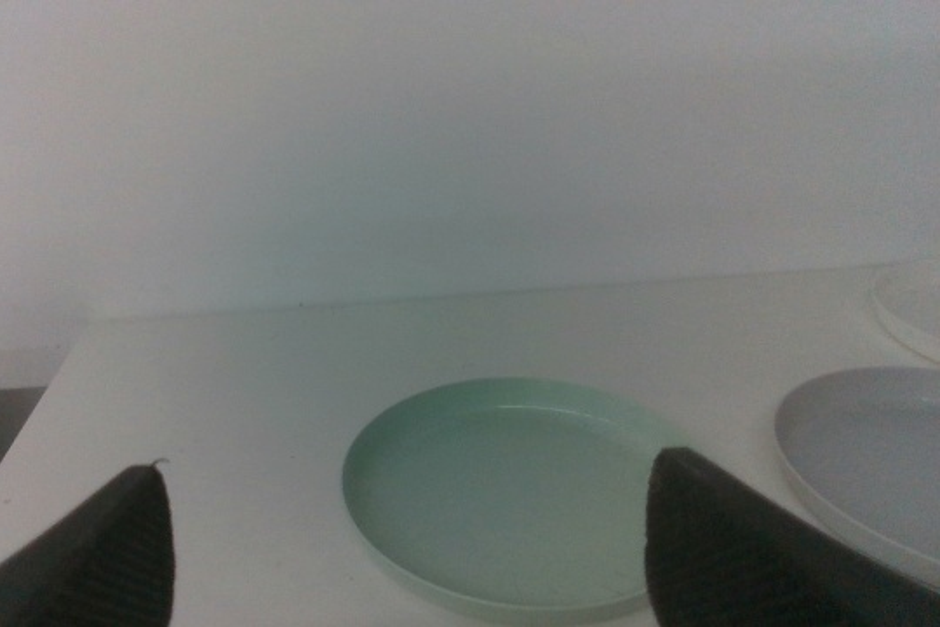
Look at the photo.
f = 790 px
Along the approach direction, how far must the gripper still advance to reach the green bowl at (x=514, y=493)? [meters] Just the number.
0.252

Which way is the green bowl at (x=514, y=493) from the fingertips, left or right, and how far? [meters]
right: 0.065

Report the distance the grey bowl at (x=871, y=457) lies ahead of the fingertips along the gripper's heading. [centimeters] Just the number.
27.2

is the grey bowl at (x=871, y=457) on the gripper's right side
Yes

